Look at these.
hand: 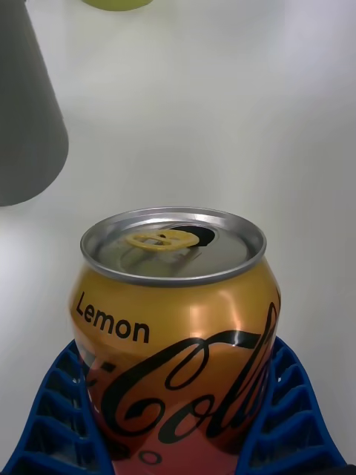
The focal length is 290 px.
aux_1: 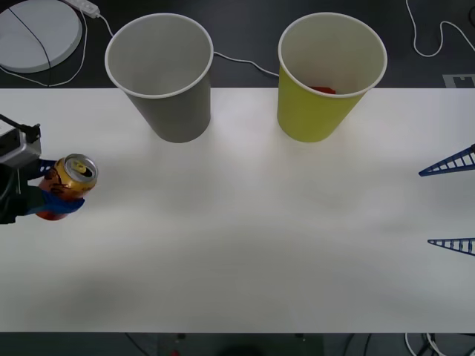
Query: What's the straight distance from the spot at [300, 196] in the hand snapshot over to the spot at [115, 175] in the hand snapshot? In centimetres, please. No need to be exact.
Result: around 24 centimetres
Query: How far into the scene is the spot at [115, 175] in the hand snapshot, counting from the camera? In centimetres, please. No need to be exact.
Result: around 36 centimetres
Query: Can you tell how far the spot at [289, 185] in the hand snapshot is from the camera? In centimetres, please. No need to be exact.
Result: around 37 centimetres
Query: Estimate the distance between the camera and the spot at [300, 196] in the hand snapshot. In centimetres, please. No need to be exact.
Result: around 37 centimetres
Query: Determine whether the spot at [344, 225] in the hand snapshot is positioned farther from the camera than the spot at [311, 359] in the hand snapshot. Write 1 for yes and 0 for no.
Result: 1
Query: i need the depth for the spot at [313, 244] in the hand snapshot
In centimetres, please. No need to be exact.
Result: around 35 centimetres
